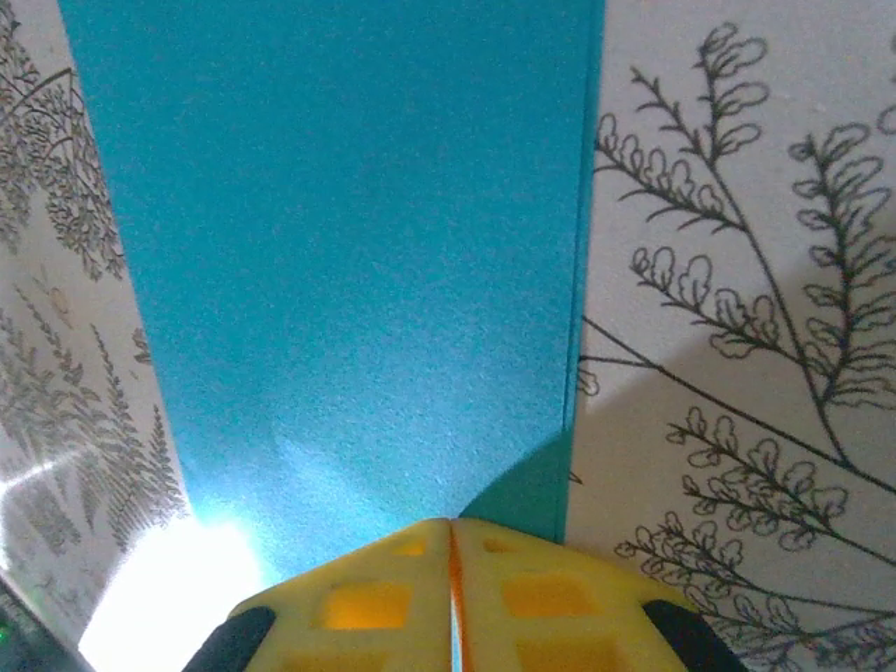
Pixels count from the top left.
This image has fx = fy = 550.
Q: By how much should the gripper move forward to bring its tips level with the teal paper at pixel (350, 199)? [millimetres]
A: 9 mm.
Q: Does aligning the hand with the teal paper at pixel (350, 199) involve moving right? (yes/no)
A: No.
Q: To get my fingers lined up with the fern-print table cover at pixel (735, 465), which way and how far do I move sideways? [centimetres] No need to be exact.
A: Right by 3 cm.
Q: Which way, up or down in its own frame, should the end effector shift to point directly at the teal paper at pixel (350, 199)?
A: Up.
